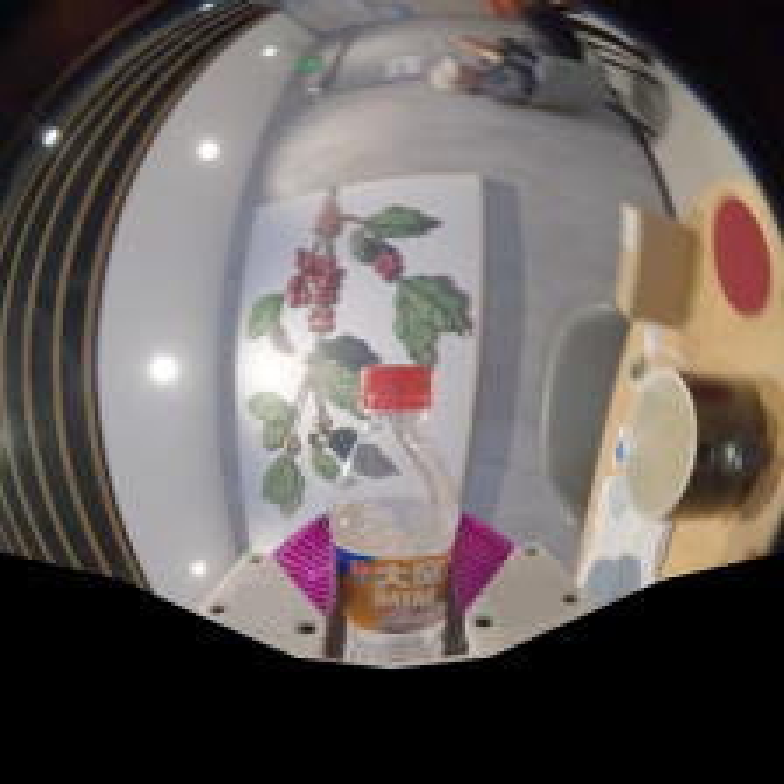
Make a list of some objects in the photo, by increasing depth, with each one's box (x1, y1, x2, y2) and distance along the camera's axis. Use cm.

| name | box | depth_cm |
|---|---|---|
| gray chair | [539, 304, 630, 525] | 85.6 |
| berry plant painting | [242, 189, 472, 518] | 135.6 |

